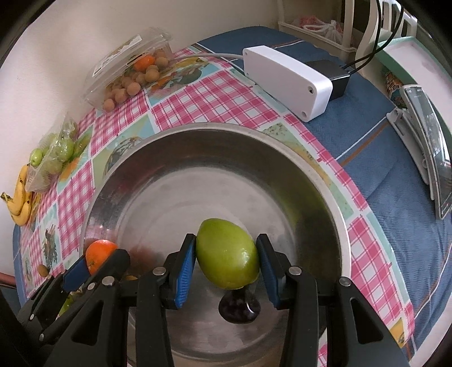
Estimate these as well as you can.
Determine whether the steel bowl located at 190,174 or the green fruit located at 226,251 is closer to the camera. green fruit
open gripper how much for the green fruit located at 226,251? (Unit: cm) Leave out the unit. 3.9
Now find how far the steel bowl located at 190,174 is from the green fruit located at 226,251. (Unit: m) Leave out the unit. 0.085
